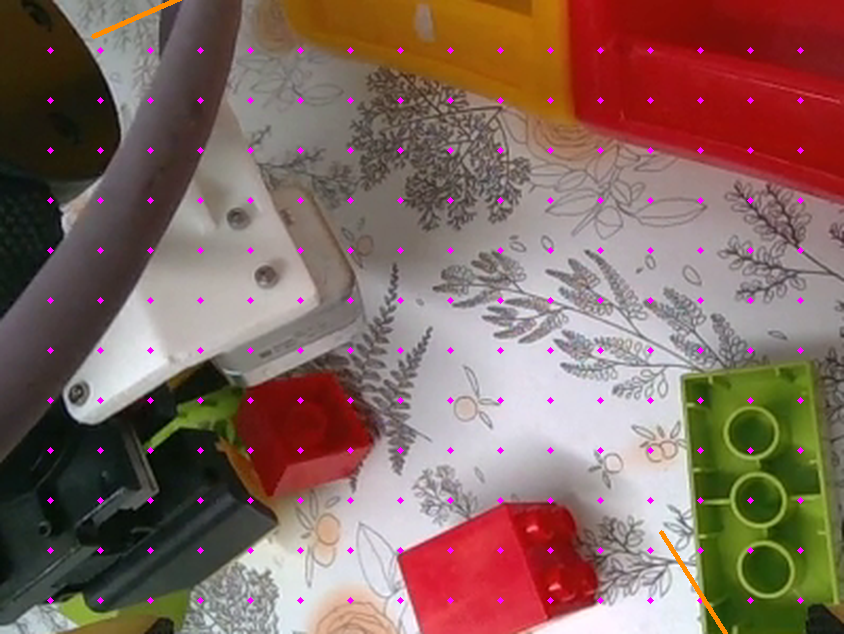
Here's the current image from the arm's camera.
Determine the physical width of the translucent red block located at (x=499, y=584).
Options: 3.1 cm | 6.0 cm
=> 3.1 cm
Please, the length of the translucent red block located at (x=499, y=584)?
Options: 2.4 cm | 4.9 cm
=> 4.9 cm
